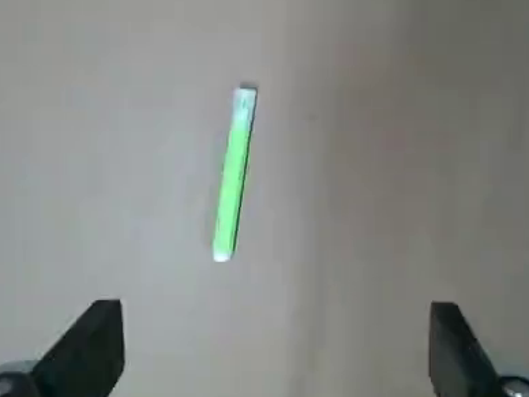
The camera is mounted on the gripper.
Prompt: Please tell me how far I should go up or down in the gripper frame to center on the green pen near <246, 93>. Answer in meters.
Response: up by 0.054

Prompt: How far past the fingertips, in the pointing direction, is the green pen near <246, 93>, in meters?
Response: 0.241

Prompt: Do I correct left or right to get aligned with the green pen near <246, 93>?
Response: left

